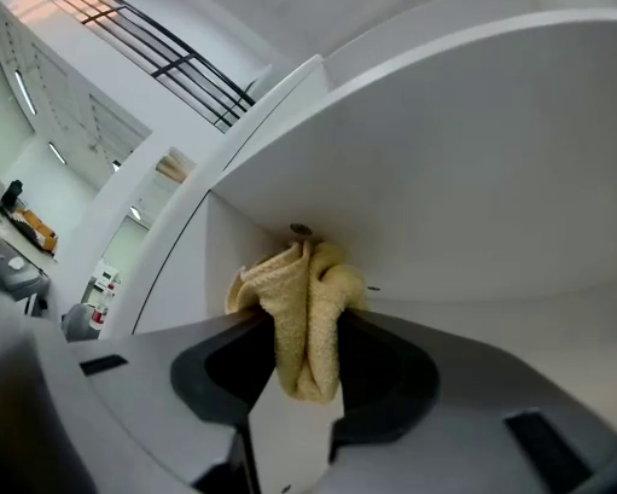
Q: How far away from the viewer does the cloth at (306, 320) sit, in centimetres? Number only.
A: 9.4
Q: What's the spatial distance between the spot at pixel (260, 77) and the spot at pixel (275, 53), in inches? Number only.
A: 20.9
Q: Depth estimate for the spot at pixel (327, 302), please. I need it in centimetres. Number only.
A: 9.5
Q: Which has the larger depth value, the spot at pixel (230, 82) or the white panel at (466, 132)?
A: spot at pixel (230, 82)
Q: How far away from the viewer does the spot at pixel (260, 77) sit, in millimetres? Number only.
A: 2096
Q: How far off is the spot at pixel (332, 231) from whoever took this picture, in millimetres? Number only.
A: 100
